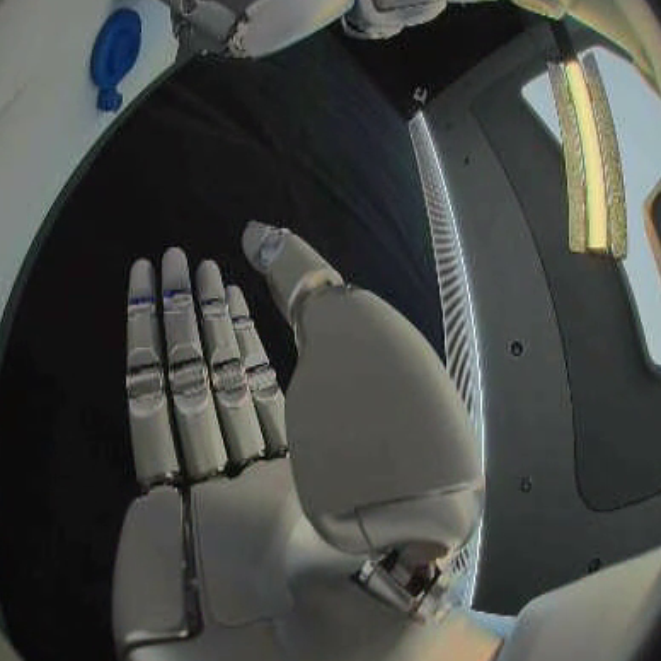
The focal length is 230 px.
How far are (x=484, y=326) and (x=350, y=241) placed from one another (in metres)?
1.239

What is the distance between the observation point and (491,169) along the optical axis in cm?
150.8

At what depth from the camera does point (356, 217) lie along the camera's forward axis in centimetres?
110.3

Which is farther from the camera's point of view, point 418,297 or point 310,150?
point 418,297

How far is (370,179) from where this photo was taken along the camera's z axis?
4.208ft

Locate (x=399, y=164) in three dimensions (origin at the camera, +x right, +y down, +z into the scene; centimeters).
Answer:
(59.8, -110.2, 169.0)

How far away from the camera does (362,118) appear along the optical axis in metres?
1.391

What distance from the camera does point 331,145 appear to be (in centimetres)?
105.7

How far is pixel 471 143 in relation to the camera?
1.657 meters

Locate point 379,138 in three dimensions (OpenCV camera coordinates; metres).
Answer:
(0.397, -1.172, 1.514)

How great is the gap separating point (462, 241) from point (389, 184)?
79.6cm

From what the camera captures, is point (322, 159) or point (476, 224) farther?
point (476, 224)

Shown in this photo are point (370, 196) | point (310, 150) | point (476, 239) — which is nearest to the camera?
point (310, 150)

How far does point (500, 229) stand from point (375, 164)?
1.061m

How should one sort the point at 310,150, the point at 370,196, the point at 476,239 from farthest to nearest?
the point at 476,239 > the point at 370,196 > the point at 310,150

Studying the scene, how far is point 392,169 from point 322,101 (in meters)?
0.712

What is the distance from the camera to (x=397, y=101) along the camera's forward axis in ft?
6.849

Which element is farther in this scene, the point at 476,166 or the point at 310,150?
the point at 476,166

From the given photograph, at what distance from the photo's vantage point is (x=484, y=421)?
4.756 ft

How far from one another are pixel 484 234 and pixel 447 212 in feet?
1.326

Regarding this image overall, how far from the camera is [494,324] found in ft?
4.858

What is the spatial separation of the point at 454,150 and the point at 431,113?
0.596m

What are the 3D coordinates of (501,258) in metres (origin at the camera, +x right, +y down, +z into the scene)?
(1.314, -0.425, 1.459)
